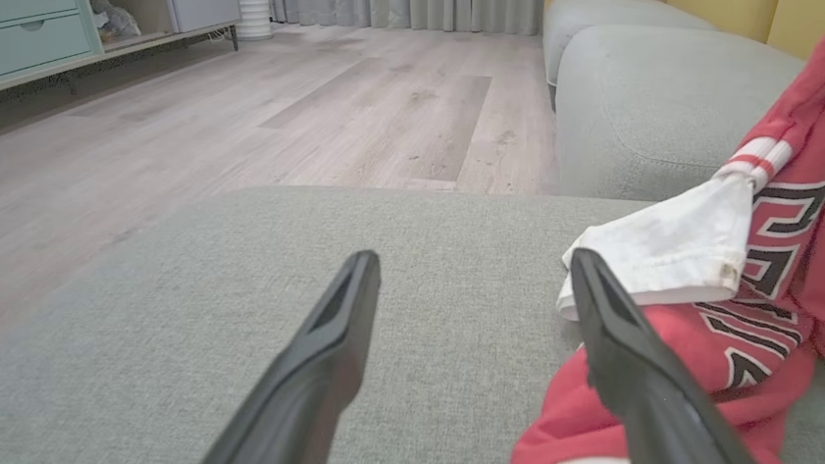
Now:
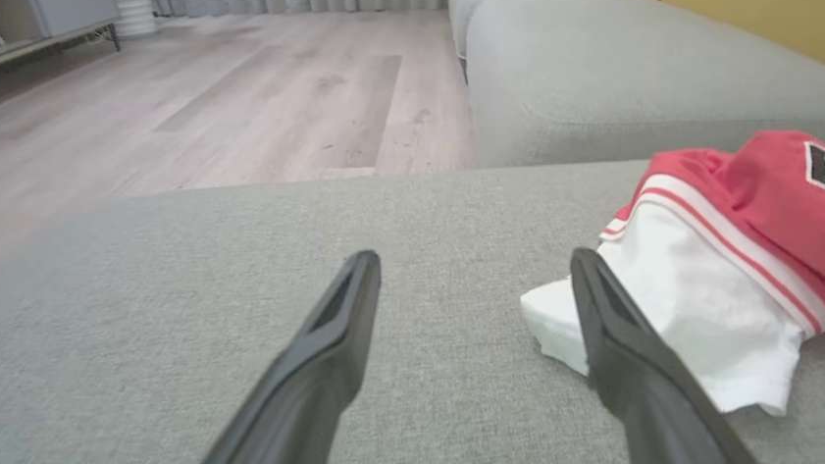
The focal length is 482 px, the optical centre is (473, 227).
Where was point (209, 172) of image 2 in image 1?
[304, 169]
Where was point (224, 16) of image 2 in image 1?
[331, 26]
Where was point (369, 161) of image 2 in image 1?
[451, 175]
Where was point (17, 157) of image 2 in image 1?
[140, 136]
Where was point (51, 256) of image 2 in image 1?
[188, 230]
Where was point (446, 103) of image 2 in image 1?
[531, 127]
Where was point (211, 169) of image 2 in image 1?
[306, 166]
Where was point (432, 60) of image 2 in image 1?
[521, 84]
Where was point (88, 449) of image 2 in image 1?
[219, 403]
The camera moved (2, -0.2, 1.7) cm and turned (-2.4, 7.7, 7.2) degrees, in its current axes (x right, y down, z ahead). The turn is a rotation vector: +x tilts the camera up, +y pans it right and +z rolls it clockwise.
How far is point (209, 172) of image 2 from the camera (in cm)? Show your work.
Same point in image 1: (304, 169)
Lens distortion: small
Without the rotation = (304, 169) rotated by (2.4, -7.7, -7.2) degrees = (218, 172)
Shift in x = 218 − 209 = 9 px, too small to triangulate
Depth by eye ≈ 121.1 cm
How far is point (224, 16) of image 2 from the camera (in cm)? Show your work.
Same point in image 1: (331, 26)
Lens distortion: small
Without the rotation = (331, 26) rotated by (2.4, -7.7, -7.2) degrees = (226, 15)
Shift in x = 226 − 224 = 2 px, too small to triangulate
Depth by eye ≈ 312.3 cm
